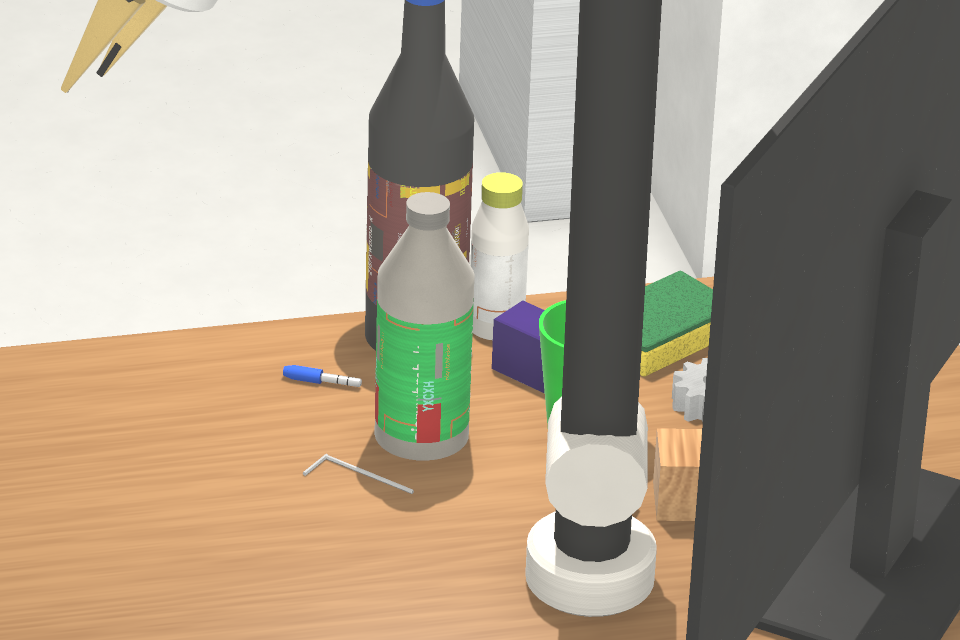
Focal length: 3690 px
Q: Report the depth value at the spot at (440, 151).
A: It's 2.63 m away.
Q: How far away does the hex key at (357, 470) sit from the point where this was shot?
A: Somewhere near 2.60 m.
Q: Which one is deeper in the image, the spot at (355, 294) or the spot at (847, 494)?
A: the spot at (355, 294)
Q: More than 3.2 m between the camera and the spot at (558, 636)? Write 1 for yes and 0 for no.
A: 0
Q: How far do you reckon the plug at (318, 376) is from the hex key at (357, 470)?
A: I get 0.11 m.
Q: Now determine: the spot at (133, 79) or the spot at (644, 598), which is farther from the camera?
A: The spot at (133, 79) lies farther out.
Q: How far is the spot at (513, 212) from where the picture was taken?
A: About 2.70 m.
